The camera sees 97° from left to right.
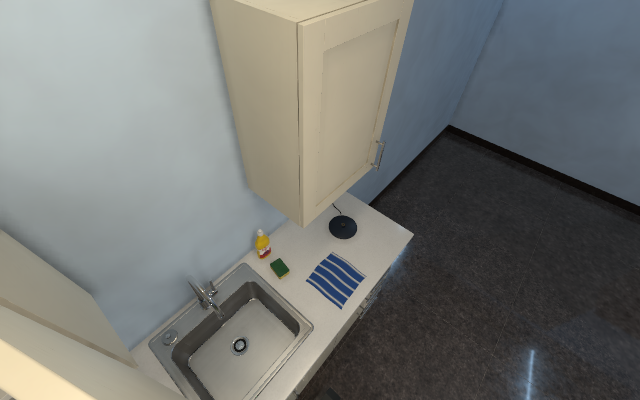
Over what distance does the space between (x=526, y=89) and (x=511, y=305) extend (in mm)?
2328

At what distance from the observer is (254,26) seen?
0.677 metres

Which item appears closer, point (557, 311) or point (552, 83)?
point (557, 311)

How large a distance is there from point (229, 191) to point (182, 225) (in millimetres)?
221

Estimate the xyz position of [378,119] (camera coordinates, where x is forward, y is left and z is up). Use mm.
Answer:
(1132, -233, 320)

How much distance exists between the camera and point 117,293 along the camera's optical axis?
39.41 inches

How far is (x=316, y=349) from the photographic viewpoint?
4.102 ft

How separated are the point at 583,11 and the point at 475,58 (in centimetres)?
89.3

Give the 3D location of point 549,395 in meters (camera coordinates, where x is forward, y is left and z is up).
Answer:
(1.953, -1.576, -1.342)

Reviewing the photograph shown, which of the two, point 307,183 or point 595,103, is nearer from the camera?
point 307,183

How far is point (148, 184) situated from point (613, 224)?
4.200m

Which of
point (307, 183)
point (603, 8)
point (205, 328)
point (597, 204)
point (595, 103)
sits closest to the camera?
point (307, 183)

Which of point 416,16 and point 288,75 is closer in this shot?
point 288,75

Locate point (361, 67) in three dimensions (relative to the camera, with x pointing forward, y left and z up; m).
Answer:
(0.852, -0.124, 0.397)

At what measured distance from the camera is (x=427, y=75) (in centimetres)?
227.4

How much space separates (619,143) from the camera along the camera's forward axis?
9.422 feet

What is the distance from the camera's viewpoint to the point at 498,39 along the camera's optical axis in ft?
9.990

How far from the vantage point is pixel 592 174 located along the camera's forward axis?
10.383ft

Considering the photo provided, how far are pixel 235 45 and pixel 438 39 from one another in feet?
6.068

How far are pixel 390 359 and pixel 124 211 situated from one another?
1.974 m

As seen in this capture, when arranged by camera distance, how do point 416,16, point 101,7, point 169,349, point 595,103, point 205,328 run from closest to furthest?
1. point 101,7
2. point 169,349
3. point 205,328
4. point 416,16
5. point 595,103

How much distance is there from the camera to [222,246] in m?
1.338

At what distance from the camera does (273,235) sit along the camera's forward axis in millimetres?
1633
